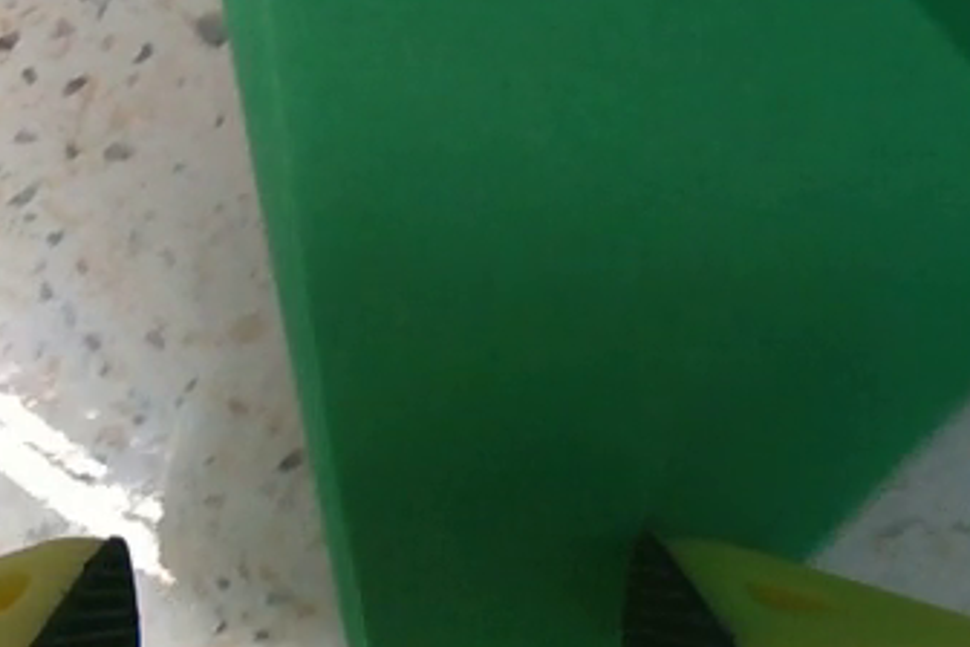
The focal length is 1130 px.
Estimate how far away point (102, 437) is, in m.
0.12
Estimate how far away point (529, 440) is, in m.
0.11
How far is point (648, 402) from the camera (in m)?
0.10
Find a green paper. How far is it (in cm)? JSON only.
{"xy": [659, 223], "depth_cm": 10.2}
